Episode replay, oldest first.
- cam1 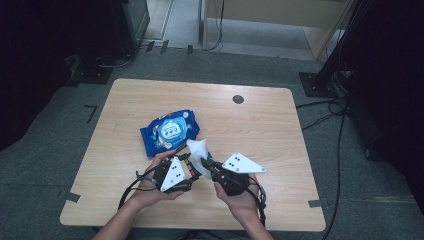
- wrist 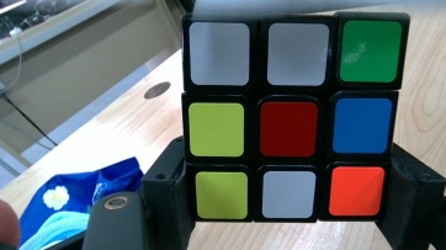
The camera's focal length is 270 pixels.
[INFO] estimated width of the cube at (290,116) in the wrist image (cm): 1.6
